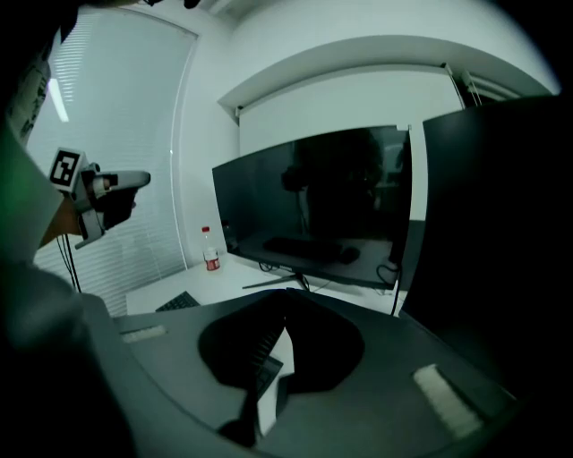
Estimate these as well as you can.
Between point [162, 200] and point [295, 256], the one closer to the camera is point [295, 256].
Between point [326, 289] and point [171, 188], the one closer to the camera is point [326, 289].
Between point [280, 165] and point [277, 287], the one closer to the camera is point [280, 165].
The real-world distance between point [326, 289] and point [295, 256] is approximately 7.5 inches.
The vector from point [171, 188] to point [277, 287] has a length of 27.9 inches.
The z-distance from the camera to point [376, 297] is 14.3 inches.
